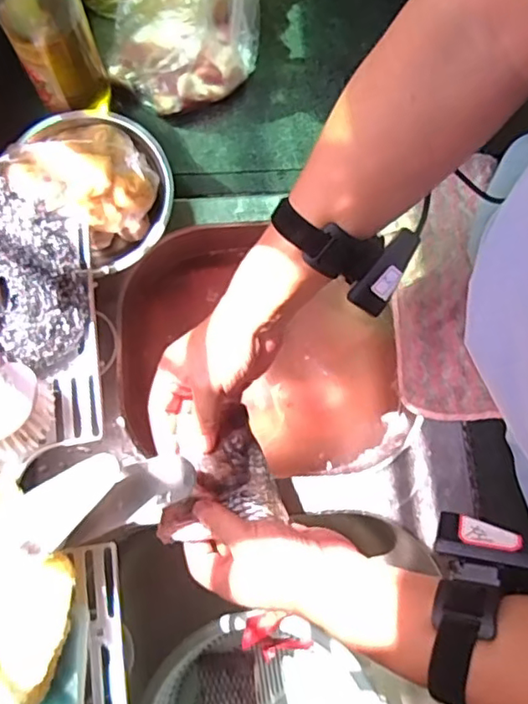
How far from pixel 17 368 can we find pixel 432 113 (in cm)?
35.8

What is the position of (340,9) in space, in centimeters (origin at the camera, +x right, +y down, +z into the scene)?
(8.8, -39.8, 65.3)

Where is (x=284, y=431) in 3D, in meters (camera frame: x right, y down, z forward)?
(0.023, 0.090, 0.666)

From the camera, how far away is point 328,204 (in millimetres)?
396

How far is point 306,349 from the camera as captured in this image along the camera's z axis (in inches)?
27.05

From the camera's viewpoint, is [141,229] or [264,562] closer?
[264,562]

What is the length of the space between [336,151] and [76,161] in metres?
0.260

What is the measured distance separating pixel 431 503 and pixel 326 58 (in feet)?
1.612

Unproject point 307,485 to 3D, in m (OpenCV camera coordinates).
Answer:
(0.041, 0.126, 0.556)

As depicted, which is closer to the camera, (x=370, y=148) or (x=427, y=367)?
(x=370, y=148)

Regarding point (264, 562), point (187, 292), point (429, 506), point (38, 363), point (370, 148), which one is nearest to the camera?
point (370, 148)

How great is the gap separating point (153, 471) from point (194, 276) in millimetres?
295

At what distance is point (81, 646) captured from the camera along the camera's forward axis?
1.426ft

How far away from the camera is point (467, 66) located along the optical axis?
13.00 inches

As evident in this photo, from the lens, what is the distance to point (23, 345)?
1.498 ft

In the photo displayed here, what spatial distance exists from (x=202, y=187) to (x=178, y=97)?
94 mm

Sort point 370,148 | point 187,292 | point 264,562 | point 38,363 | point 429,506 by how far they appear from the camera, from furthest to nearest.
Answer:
point 187,292 > point 429,506 > point 38,363 > point 264,562 > point 370,148

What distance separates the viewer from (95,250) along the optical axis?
0.576 meters

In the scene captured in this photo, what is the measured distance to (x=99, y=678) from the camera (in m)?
0.453

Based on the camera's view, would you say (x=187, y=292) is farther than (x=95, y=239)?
Yes

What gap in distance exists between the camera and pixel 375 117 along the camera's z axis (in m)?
0.358

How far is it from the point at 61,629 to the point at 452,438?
1.242ft

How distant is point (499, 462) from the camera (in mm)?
560
